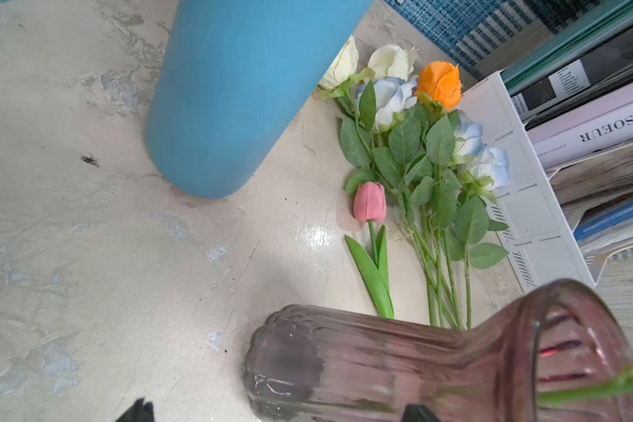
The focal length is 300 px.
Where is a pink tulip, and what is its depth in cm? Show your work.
Pixel: (369, 200)
Edges: (369, 182), (369, 220)
Size in the image = 220 - 182 = 38 px
Actual size: about 4.0 cm
Distance = focal length * actual size / size in the image = 300 * 4.0 / 38 = 31.6 cm
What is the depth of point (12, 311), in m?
0.196
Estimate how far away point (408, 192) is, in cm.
38.2
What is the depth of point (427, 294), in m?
0.393
